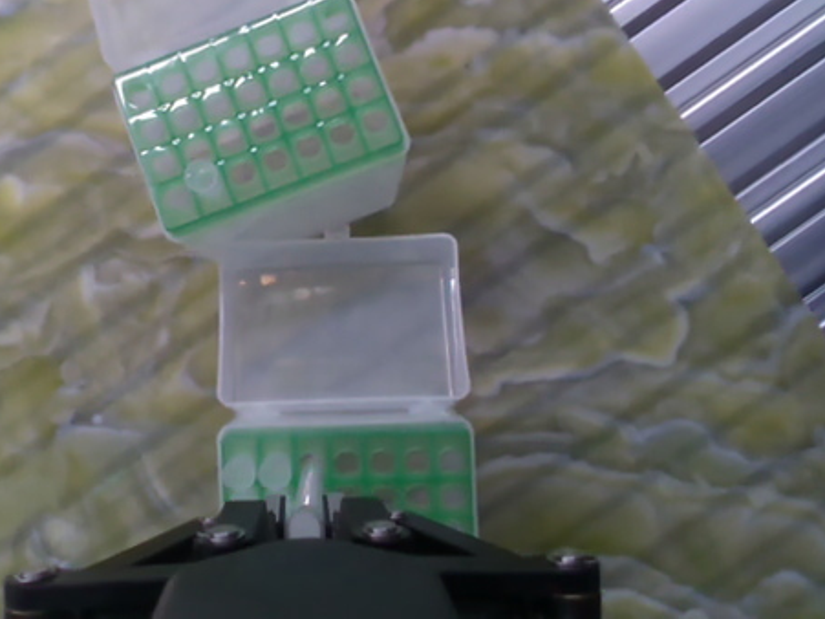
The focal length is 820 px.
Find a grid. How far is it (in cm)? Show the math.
Position in the image: (262, 114)
Edges: (140, 161), (377, 70)
Apparent size = sqrt((377 - 140)^2 + (161 - 70)^2) = 254 px
True size: about 12.1 cm
Depth = focal length * true size / apparent size = 820 * 12.1 / 254 = 39.1 cm
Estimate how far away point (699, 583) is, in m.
0.531
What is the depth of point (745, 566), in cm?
53.0
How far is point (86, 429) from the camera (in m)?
0.537
